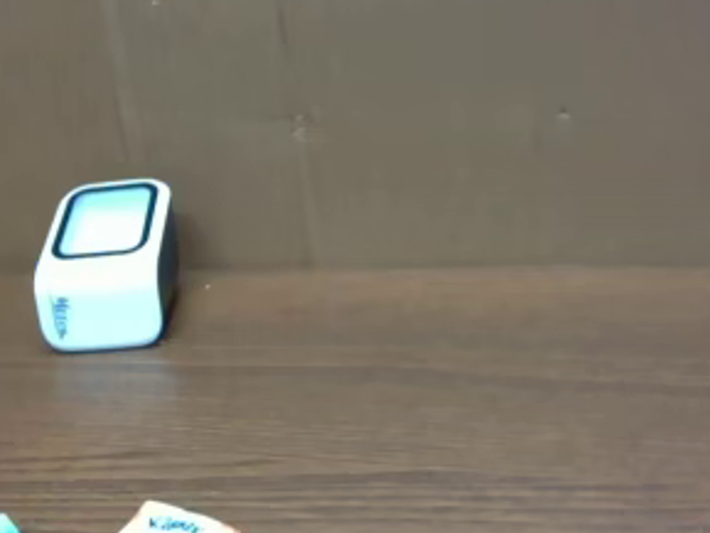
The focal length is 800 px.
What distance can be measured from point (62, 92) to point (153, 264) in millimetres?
206

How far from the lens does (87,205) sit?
23.26 inches

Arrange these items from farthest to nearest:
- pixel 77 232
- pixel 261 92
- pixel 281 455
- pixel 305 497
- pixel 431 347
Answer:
pixel 261 92 → pixel 77 232 → pixel 431 347 → pixel 281 455 → pixel 305 497

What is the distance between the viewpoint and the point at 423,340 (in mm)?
538

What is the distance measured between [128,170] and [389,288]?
24.3 cm

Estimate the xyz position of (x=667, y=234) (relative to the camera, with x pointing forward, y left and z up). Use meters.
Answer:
(0.607, -0.223, 0.023)

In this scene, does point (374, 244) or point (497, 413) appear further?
point (374, 244)

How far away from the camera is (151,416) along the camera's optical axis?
472mm

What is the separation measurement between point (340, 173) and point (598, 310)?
21.6 cm

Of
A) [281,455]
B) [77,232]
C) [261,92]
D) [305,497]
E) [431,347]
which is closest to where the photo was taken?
[305,497]

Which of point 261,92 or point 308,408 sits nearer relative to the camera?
point 308,408

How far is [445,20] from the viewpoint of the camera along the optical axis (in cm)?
57.1

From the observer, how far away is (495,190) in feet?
2.021

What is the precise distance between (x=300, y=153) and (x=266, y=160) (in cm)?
2.9

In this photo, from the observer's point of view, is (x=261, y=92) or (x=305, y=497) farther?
(x=261, y=92)

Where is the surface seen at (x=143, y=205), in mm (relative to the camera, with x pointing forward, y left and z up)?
(588, 160, 46)

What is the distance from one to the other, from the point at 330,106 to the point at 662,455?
0.340 metres

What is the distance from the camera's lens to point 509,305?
1.888ft

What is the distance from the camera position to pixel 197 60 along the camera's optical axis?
0.613 meters

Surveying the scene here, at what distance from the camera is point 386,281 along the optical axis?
627mm

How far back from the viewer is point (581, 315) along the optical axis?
1.812 ft

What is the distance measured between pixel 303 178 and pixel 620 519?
36.3 cm

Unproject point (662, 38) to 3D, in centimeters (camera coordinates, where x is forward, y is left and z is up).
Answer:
(55.4, -20.0, 15.0)
